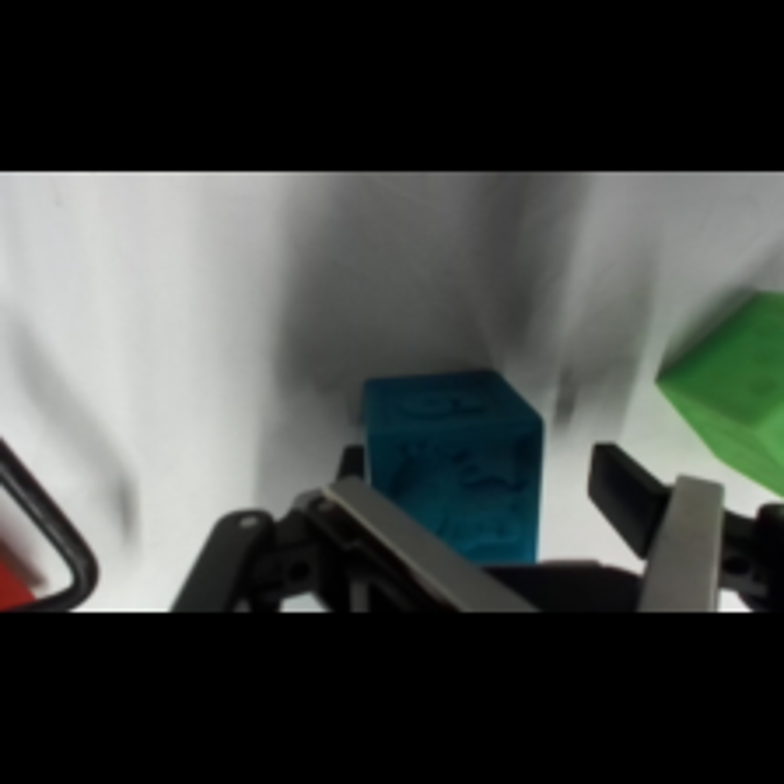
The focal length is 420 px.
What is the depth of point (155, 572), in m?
0.19
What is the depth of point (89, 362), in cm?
16.3
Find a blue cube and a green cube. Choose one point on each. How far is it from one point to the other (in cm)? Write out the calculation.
Blue cube: at (460, 453), depth ≈ 13.1 cm
Green cube: at (729, 386), depth ≈ 15.2 cm
Difference across the image ≈ 10.2 cm
Depth difference = 15.2 - 13.1 = 2.1 cm
Total distance = √(difference across the image² + depth difference²) = √(10.2² + 2.1²) = 10.4 cm
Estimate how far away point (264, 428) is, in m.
0.17
